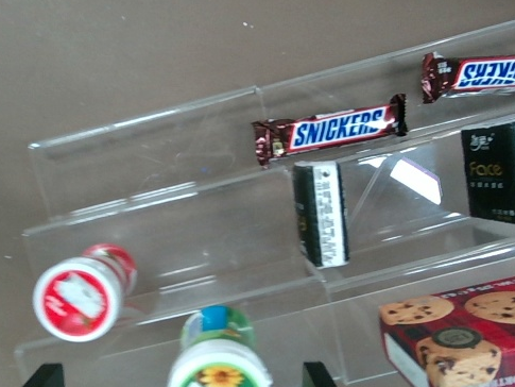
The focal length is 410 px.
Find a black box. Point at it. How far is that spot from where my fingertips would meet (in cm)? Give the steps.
Where the fingertips would meet: pixel (185, 366), depth ≈ 15.5 cm
Black box: pixel (503, 171), depth ≈ 28.8 cm
Ahead = object depth − fingertip depth = 28.8 − 15.5 = 13.3 cm
Right of the fingertips ≈ 21.8 cm
Down from the fingertips ≈ -9.2 cm
Distance = √(ahead² + right² + down²) = √(13.3² + 21.8² + (-9.2)²) = 27.1 cm
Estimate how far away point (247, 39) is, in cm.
41.2
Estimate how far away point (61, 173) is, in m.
0.429
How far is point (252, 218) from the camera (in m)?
0.432
